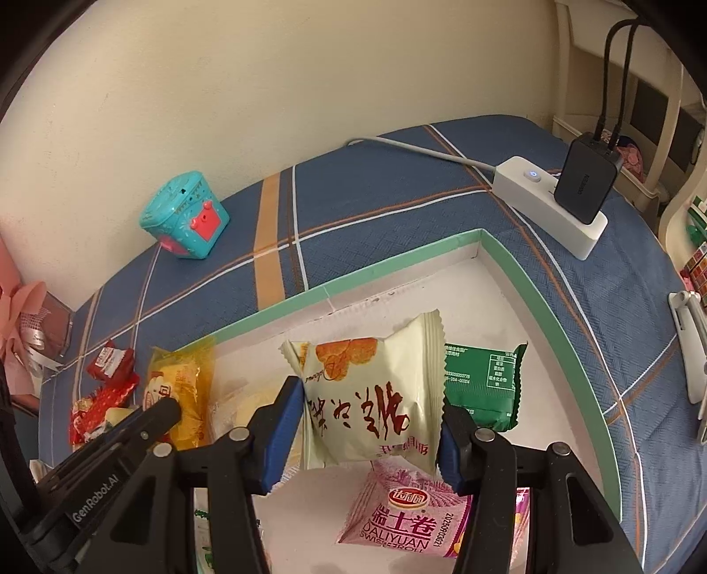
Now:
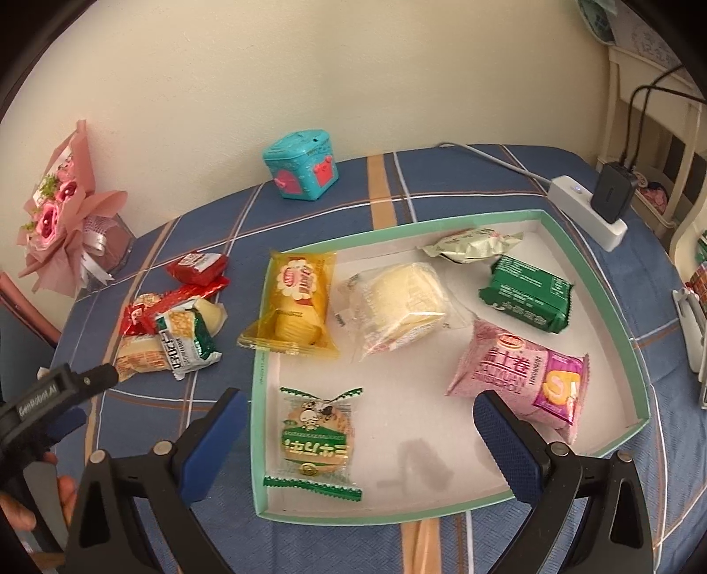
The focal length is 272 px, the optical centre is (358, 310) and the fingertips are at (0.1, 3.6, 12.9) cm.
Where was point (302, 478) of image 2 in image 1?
out of view
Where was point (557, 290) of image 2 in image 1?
[498, 379]
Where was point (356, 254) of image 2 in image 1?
[237, 344]
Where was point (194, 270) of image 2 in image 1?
[104, 375]
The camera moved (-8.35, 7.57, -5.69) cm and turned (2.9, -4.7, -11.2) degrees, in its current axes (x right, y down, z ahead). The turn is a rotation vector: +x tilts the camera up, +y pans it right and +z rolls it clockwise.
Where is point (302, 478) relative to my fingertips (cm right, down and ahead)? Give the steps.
Same point in image 1: out of view, so can't triangulate
Estimated depth ≈ 15.3 cm
Right of the camera ≈ -3.7 cm
Down from the camera ≈ 11.1 cm
From the fingertips = (right, down, depth) - fingertips = (-3.7, 11.1, 15.3) - (0.1, 3.6, 12.9) = (-3.8, 7.5, 2.4) cm
Would the fingertips close on that exact spot? no
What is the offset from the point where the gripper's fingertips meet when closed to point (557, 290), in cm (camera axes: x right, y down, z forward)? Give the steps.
Same point in image 1: (498, 379)
Lens distortion: too large to triangulate
Estimated depth ≈ 17.6 cm
Right of the camera ≈ 16.1 cm
Down from the camera ≈ -1.6 cm
From the fingertips = (right, down, depth) - fingertips = (16.1, -1.6, 17.6) - (0.1, 3.6, 12.9) = (16.0, -5.2, 4.7) cm
Would the fingertips close on that exact spot? no
